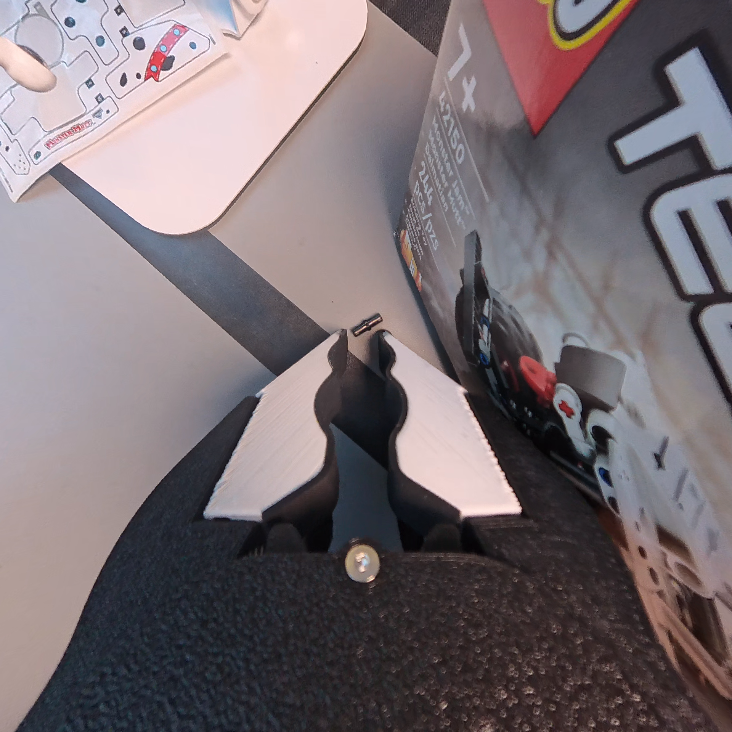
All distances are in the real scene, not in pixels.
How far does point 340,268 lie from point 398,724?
15.2 cm

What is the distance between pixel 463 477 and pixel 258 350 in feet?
0.389

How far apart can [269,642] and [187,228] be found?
6.78 inches

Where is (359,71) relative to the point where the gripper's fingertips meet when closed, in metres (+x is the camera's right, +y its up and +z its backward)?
(-0.003, 0.140, -0.008)

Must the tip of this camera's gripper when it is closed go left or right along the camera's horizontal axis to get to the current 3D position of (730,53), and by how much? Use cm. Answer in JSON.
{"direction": "right", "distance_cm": 3.4}

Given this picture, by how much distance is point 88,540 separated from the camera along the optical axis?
0.149 metres

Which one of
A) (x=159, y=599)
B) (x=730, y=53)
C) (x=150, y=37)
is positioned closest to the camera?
(x=730, y=53)

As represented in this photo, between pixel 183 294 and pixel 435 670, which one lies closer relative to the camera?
pixel 435 670

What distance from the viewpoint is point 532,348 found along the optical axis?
73 mm

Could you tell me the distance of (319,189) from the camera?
0.159 m

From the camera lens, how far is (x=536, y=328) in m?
0.069

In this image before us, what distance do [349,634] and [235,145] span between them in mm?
198

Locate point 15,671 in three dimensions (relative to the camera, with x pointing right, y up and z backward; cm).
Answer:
(-16.6, -14.5, -14.6)

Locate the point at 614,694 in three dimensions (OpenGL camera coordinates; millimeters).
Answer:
(32, -42, -39)

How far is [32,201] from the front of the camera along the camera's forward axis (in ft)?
0.516

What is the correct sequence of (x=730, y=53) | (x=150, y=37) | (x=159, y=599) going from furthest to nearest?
(x=150, y=37), (x=159, y=599), (x=730, y=53)

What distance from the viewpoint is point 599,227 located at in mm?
47

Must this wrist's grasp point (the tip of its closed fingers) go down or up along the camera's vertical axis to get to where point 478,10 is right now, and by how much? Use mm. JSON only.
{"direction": "up", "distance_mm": 48}

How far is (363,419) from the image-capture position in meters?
0.153

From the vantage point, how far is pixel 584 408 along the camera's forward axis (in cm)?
6.4

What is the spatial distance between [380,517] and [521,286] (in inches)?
4.97

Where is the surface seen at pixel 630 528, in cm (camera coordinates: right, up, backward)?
(5.5, -3.4, -6.4)

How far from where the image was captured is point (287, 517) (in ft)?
0.213

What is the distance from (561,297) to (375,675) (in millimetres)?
68

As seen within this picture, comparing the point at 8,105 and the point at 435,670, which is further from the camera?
the point at 8,105

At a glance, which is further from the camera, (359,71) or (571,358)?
(359,71)

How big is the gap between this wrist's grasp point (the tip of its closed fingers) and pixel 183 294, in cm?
9.5
